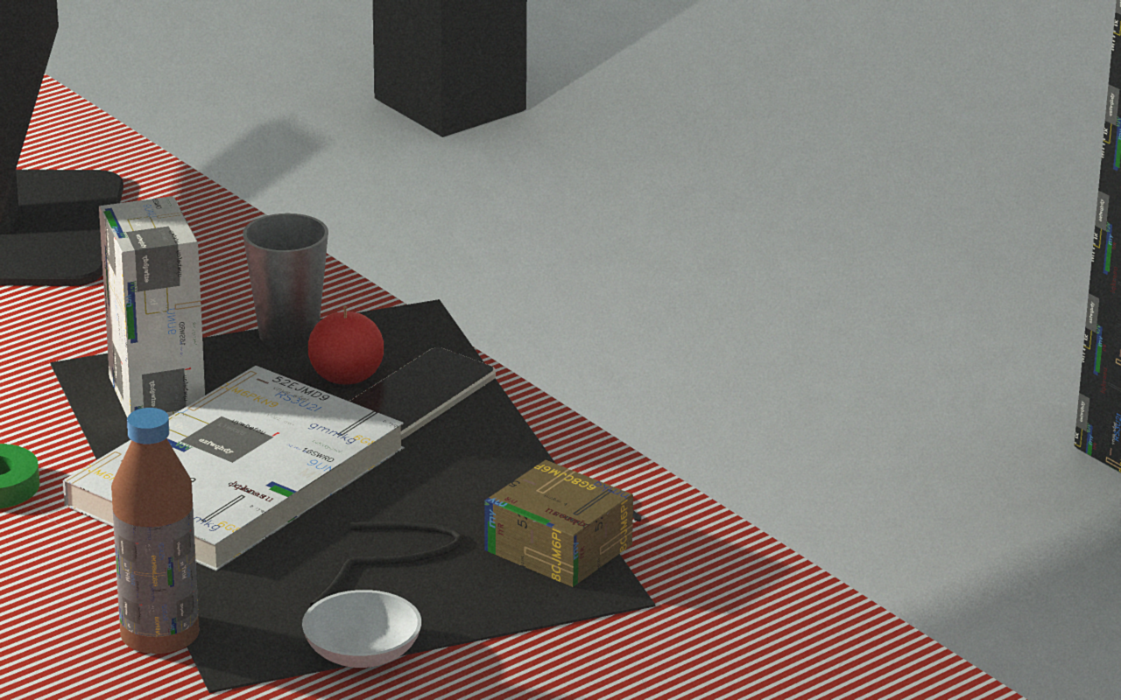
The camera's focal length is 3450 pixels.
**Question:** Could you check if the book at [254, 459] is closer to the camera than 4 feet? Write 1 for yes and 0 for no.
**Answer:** 0

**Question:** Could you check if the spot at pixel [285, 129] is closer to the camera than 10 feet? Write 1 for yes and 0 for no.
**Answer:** 0

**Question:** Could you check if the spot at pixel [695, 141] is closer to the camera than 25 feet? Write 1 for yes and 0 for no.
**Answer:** 1

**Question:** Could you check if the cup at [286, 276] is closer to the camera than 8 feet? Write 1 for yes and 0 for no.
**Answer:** 0

